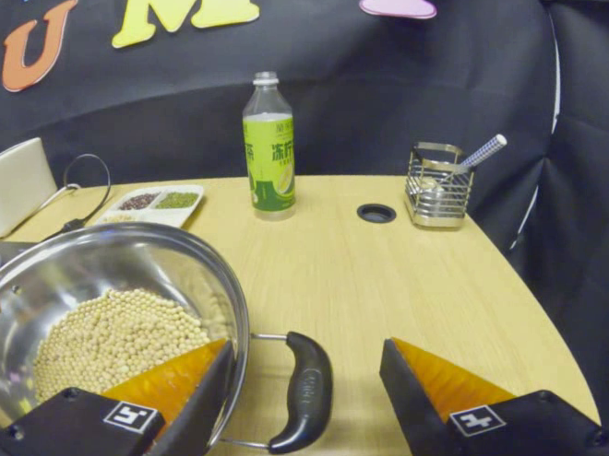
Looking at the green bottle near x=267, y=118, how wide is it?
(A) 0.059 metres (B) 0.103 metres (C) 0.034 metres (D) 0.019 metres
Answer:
(A)
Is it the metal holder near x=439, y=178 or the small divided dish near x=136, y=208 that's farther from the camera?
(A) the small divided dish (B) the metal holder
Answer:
(A)
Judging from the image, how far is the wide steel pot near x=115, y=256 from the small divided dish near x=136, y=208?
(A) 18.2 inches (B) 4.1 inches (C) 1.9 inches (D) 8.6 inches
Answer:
(D)
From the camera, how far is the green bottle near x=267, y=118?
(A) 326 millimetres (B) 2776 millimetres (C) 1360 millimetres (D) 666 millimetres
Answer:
(A)
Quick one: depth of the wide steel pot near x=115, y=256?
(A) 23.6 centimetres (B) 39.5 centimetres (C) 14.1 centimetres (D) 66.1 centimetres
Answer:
(A)
